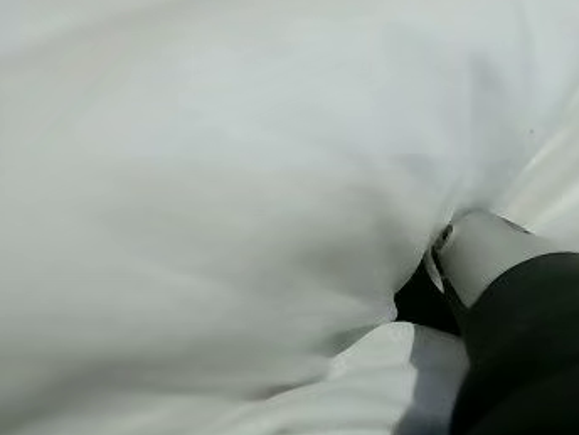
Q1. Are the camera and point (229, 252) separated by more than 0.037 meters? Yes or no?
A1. yes

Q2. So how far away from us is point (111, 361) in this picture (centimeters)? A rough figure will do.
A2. Depth: 8 centimeters.

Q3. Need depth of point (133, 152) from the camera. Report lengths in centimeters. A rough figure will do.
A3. About 8 centimeters.

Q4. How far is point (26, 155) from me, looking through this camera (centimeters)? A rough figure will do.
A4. Maybe 8 centimeters.

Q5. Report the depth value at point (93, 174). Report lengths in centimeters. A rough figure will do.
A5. The depth is 8 centimeters.

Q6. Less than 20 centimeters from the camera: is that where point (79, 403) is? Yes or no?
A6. yes

